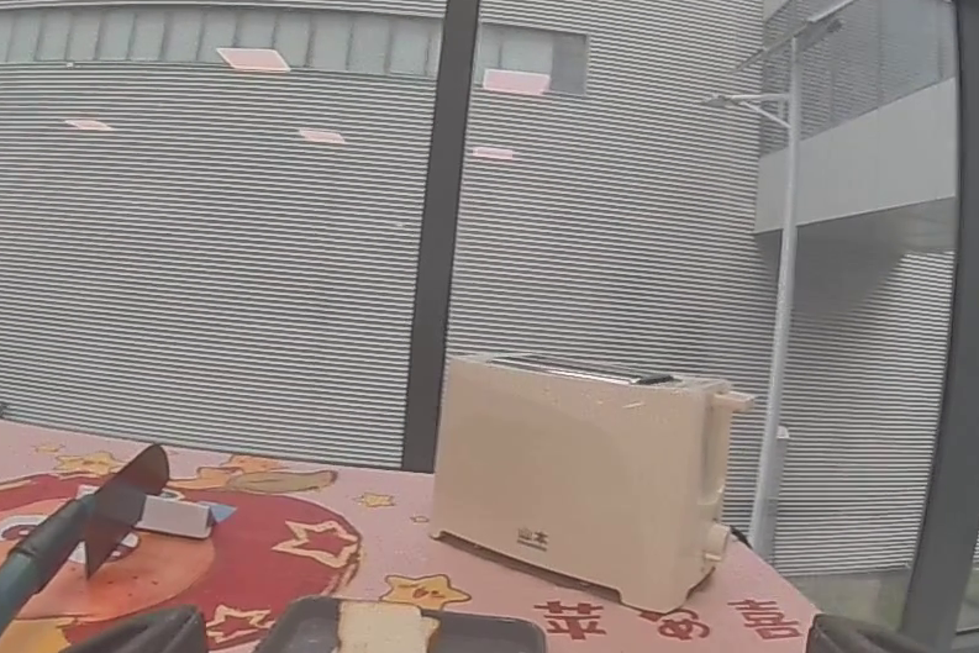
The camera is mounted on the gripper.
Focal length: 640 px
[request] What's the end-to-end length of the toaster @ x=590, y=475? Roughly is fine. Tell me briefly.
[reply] The object referred to as the toaster @ x=590, y=475 is roughly 24 centimeters long.
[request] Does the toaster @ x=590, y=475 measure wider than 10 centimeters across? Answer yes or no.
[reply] yes
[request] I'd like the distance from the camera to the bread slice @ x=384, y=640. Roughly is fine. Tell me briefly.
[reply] Relative to the camera, the bread slice @ x=384, y=640 sits at a depth of 33 centimeters.
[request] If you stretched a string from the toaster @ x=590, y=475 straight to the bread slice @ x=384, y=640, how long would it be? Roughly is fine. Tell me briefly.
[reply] Going straight from the toaster @ x=590, y=475 to the bread slice @ x=384, y=640 covers 20 centimeters.
